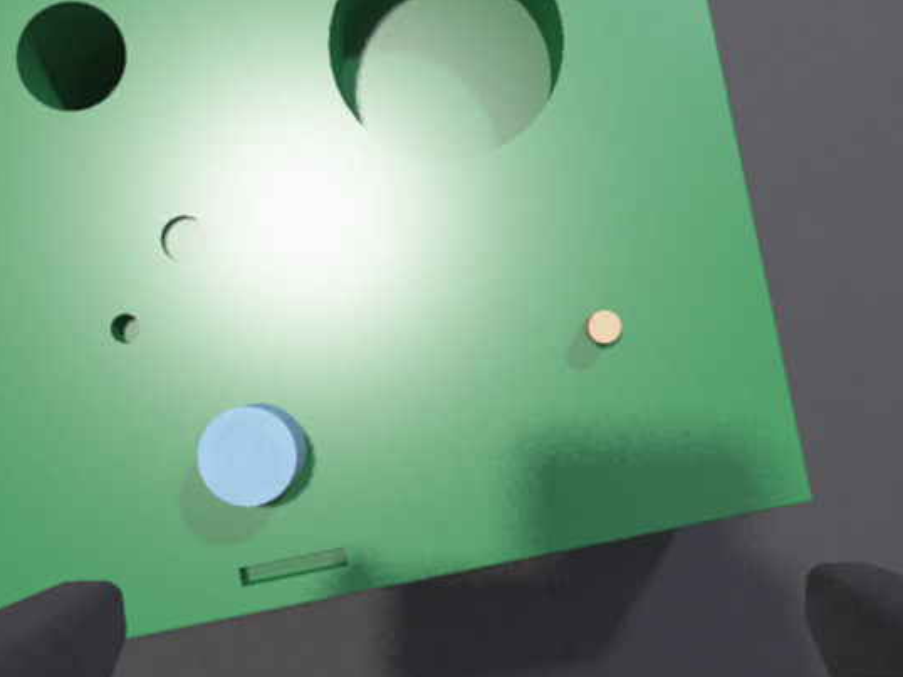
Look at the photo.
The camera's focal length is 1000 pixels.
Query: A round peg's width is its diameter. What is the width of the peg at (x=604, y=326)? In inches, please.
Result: 0.3
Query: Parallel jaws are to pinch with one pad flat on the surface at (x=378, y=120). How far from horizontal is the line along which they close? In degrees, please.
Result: 90
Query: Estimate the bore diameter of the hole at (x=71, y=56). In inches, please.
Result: 1.0
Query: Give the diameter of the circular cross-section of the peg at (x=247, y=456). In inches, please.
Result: 0.8
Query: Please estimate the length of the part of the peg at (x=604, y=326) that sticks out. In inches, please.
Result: 0.3
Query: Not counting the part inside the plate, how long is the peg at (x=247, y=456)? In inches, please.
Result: 0.6
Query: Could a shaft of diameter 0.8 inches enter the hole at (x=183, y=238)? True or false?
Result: false
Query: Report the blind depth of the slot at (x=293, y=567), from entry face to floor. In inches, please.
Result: 0.2
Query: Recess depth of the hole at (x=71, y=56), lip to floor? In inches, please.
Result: 1.8
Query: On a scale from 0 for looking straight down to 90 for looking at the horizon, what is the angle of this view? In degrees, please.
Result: 1
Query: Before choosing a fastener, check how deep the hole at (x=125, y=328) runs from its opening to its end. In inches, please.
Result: 0.3
